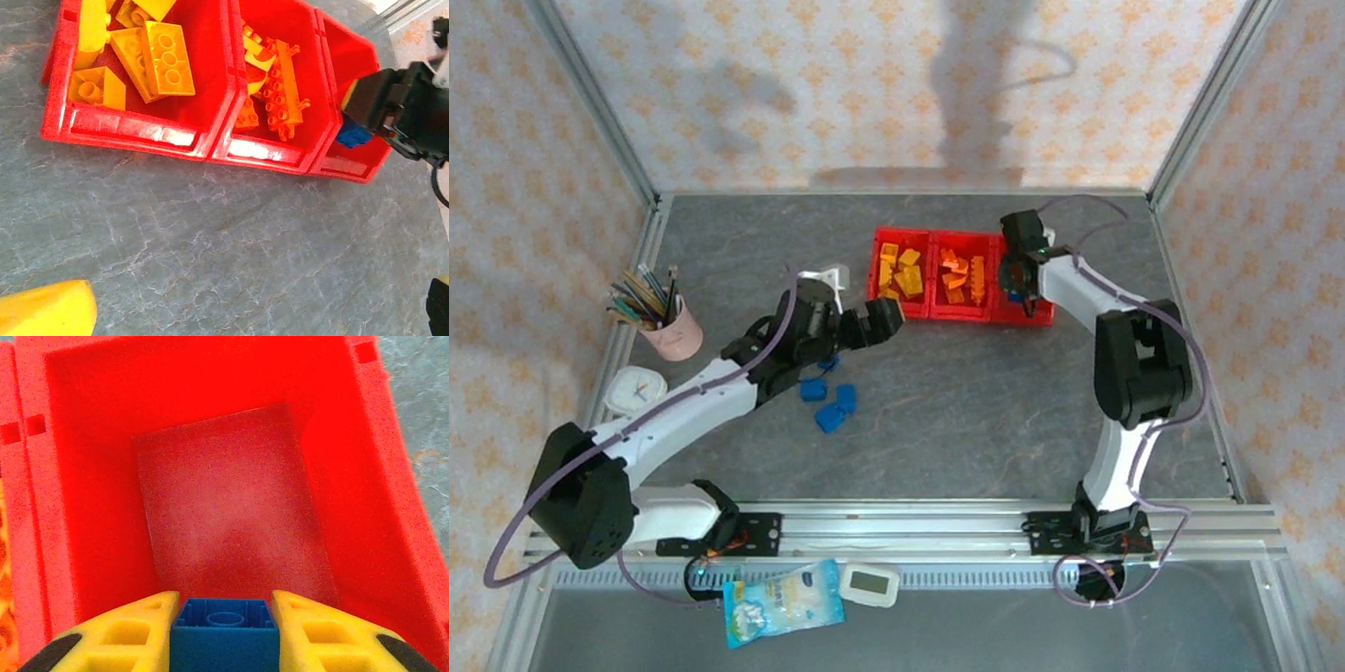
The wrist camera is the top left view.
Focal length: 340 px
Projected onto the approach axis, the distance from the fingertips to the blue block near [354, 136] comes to 274 millimeters.
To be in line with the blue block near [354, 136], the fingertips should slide 101 millimeters to the right.
